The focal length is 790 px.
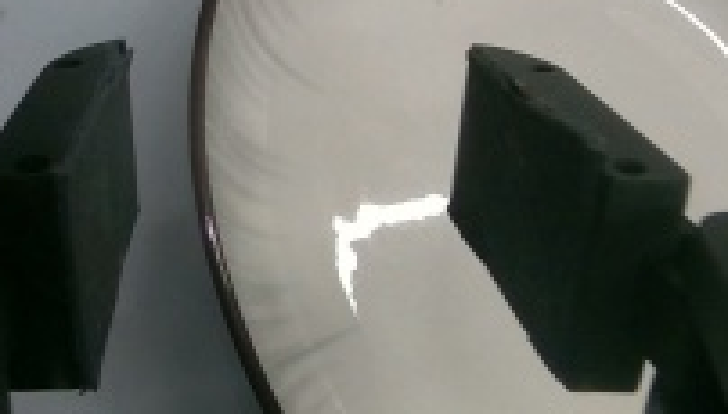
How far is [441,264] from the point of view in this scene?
14.7 cm

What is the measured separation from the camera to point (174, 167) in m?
0.141

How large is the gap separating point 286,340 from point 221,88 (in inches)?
1.65

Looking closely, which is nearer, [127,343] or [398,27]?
[127,343]

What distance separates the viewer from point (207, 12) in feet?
0.349

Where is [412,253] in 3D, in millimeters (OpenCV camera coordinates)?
(8, 8, 145)

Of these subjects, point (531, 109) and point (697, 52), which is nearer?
point (531, 109)

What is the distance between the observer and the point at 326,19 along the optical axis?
151mm

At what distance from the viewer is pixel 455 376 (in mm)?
141

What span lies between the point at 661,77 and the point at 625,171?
11.7cm

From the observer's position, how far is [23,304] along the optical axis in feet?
0.250

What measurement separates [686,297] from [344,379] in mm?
65

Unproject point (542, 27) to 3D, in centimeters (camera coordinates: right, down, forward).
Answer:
(3.9, -4.0, 17.9)

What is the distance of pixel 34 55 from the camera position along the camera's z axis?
13.5 cm

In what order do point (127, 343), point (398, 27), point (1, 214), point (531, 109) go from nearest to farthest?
1. point (1, 214)
2. point (531, 109)
3. point (127, 343)
4. point (398, 27)

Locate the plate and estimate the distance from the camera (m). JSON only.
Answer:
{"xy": [654, 55], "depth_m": 0.190}

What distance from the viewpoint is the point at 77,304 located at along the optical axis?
0.077 metres
